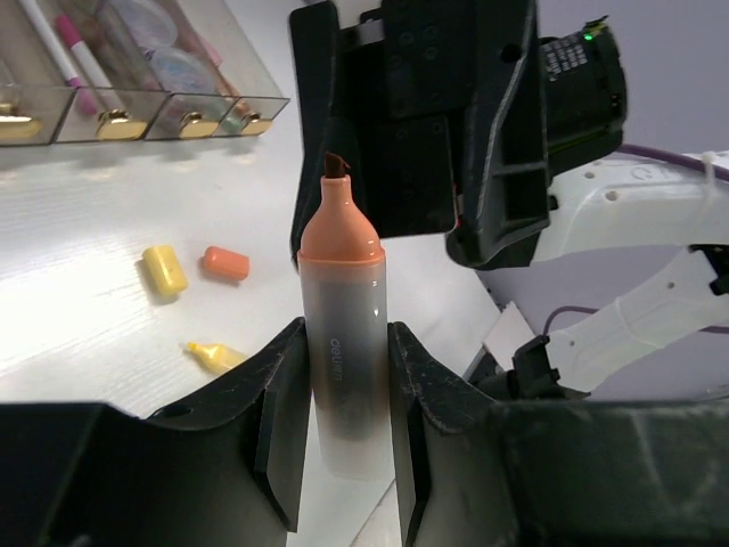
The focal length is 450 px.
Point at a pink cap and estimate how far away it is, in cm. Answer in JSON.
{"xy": [64, 25], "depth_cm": 39.9}
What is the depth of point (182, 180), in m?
0.43
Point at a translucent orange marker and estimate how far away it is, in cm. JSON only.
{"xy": [340, 255], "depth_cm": 11.3}
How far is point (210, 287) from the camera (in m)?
0.40
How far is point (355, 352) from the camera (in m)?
0.12
